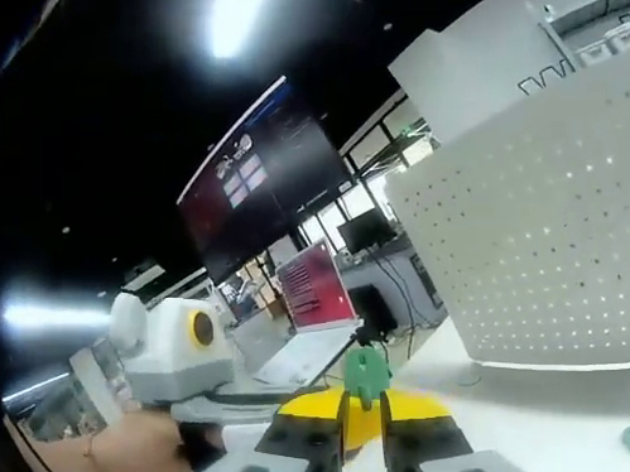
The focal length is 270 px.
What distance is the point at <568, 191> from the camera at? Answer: 17.8 centimetres
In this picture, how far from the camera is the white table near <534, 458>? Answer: 14.3 centimetres
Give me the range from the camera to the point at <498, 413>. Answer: 25.5 centimetres
